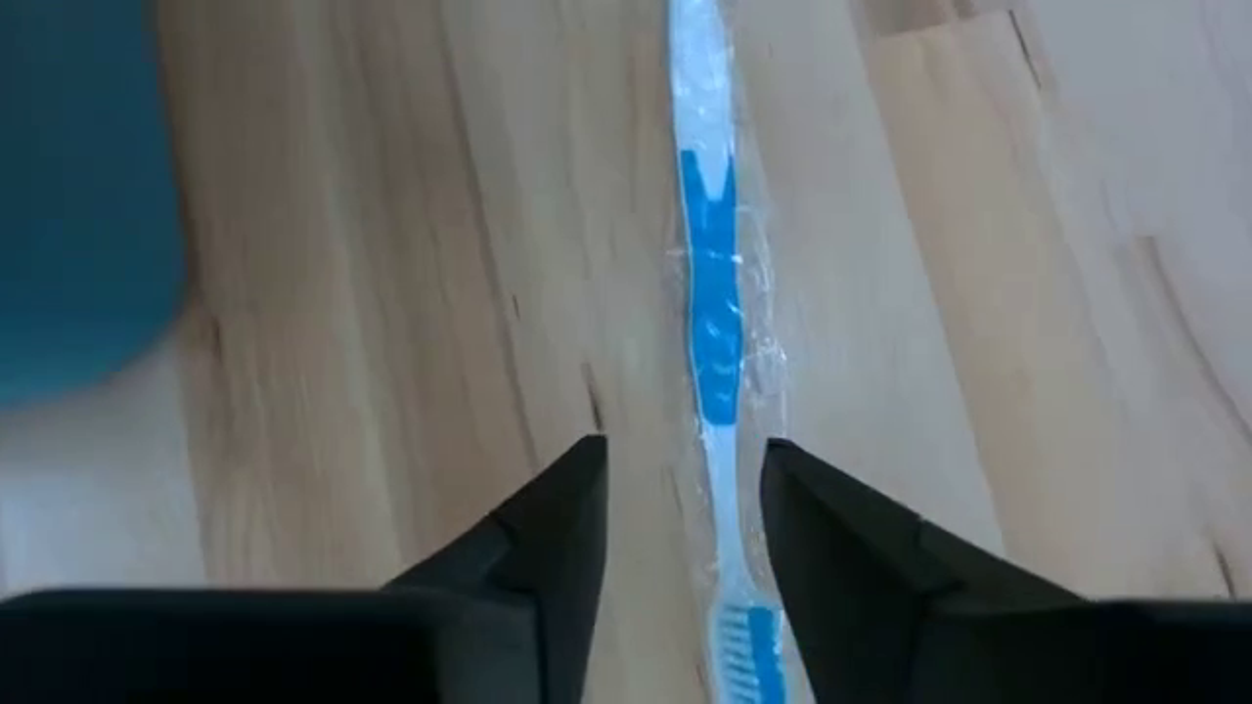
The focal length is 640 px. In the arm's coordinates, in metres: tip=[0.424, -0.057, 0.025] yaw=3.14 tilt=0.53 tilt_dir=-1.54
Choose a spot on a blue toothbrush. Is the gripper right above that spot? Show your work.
Blue toothbrush: at (746, 618)
Spot straight below the gripper: (677, 462)
Gap right in the picture ≈ 0.015 m
Gap up in the picture ≈ -0.034 m
Picture right, in the arm's axes = (cos(yaw), sin(yaw)) = (cos(3.14), sin(3.14)) = (-1.000, 0.002)
Picture up, in the arm's axes = (-sin(yaw), cos(yaw)) = (-0.002, -1.000)
Move = gap right · picture right + gap up · picture up = 0.015 · (-1.000, 0.002) + (-0.034) · (-0.002, -1.000) = (-0.015, 0.034) m
Goal = tip + move = (0.424, -0.057) + (-0.015, 0.034) = (0.409, -0.023) m
Length of the move = √((-0.015)² + 0.034²) = 0.037 m
Lined up (within 0.02 m)? 0.037 ≥ 0.02, so no
